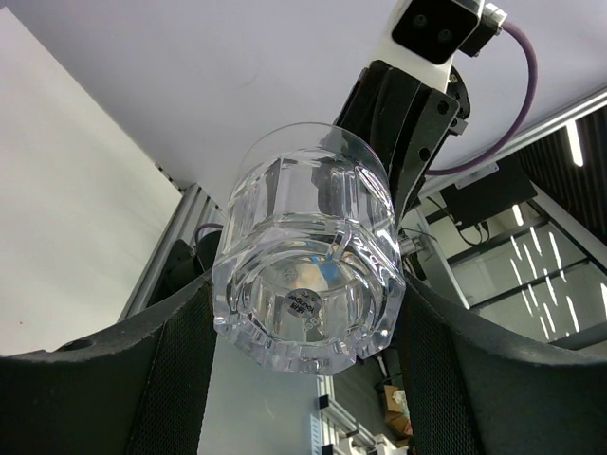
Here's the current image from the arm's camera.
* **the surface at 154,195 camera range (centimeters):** 68.5
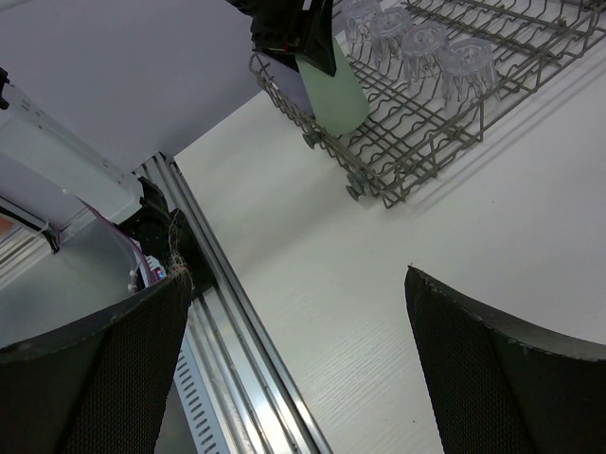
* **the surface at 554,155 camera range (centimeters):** 47.9
